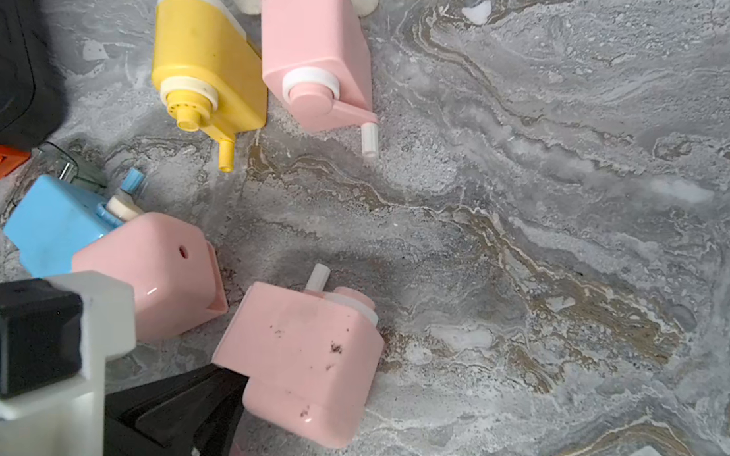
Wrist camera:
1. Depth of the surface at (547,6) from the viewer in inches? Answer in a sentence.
It's roughly 12.7in from the lens.
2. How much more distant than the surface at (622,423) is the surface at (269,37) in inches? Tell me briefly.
Close to 1.7in.
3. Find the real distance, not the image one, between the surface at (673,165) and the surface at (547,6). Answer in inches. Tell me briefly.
Roughly 5.5in in a straight line.
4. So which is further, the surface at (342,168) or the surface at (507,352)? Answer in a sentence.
The surface at (342,168) is further.
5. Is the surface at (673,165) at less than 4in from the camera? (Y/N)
N
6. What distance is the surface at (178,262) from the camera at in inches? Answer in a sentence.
I'd say 10.8in.
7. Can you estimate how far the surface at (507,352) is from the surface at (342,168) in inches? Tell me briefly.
About 6.7in apart.
